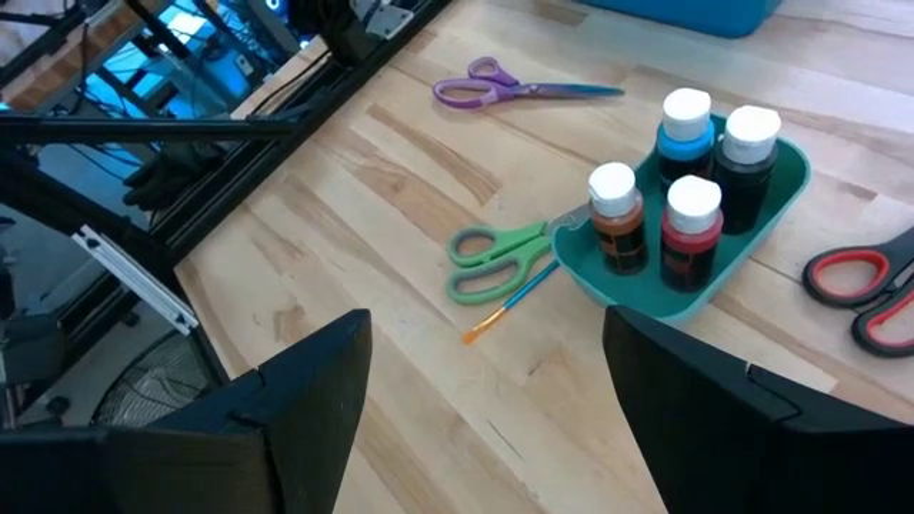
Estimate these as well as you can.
[request] Tell me the along-axis distance from the gripper's tips to the blue brush at (509, 303). Round it.
[reply] 24 centimeters
[request] Estimate the left/right move needed to align the gripper with the blue brush at (509, 303). Round it.
[reply] right by 3 centimeters
